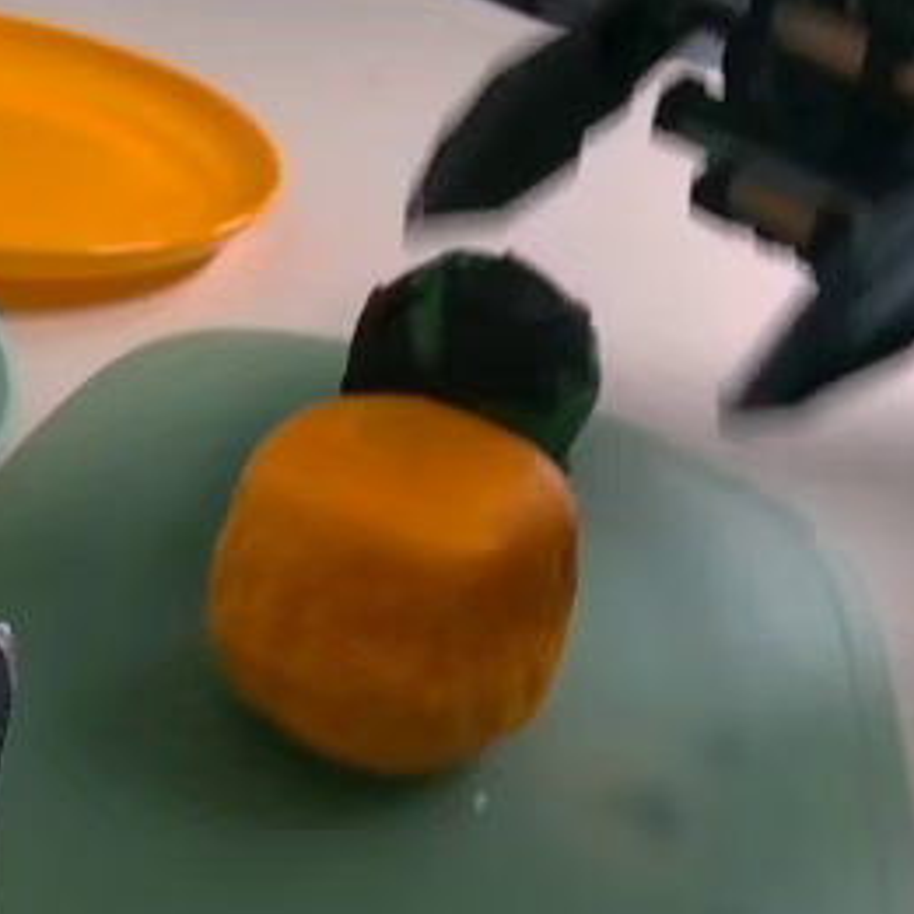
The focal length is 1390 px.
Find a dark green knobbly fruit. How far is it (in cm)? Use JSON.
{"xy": [474, 341], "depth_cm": 31.4}
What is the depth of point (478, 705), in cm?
24.8
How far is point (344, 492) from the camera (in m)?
0.239
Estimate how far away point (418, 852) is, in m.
0.249
